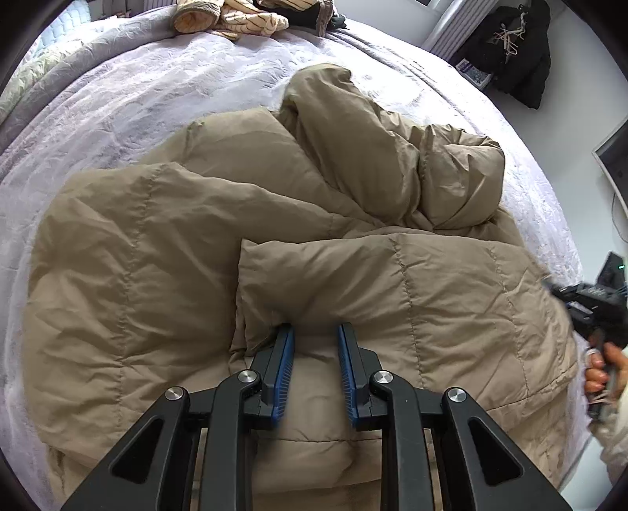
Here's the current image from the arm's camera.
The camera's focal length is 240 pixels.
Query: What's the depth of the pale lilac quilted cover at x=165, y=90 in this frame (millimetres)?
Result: 167
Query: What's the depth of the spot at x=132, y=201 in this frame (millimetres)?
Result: 88
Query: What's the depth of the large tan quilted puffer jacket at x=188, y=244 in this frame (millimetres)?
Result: 89
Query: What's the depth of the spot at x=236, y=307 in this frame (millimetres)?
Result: 98
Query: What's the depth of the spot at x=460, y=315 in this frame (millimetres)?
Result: 117
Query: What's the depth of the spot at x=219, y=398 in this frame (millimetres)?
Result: 62
